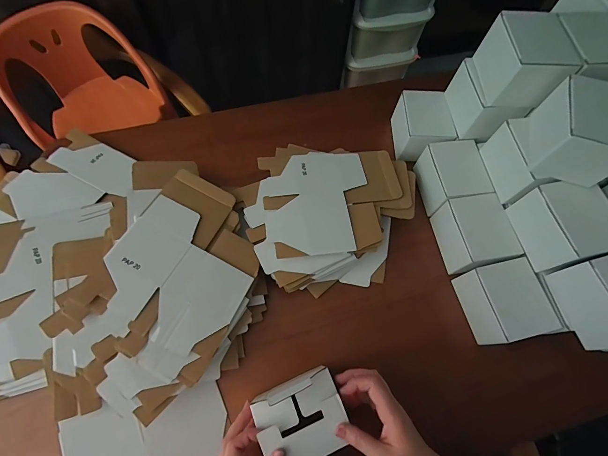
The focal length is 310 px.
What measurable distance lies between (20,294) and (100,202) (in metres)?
0.188

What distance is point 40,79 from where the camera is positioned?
2.790 ft

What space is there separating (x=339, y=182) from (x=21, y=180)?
0.568m

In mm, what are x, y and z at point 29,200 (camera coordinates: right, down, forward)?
(-479, -49, 547)

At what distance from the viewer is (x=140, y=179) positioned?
546 mm

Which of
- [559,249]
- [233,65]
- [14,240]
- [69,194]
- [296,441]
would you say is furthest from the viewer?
[233,65]

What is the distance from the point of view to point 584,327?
437 mm

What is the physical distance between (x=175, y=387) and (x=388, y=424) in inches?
11.19

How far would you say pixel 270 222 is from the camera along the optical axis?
0.520 m

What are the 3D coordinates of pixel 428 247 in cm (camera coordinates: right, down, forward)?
(23.9, 3.8, 60.3)

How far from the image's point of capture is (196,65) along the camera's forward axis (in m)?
1.202

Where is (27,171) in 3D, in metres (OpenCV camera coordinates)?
(-0.504, -0.104, 0.572)

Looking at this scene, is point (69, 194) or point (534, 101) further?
point (69, 194)

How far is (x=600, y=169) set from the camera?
0.416 m

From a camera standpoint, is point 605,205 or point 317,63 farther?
point 317,63

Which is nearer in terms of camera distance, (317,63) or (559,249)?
(559,249)

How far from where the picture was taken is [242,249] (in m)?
0.513

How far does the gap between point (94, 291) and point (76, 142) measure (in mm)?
353

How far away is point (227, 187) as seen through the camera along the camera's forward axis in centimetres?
60.6

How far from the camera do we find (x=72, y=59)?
2.874 ft

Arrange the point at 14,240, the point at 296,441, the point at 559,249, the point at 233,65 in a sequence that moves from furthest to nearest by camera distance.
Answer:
1. the point at 233,65
2. the point at 14,240
3. the point at 559,249
4. the point at 296,441

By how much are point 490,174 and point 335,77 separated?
101.6 cm

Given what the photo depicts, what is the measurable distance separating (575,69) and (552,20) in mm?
90
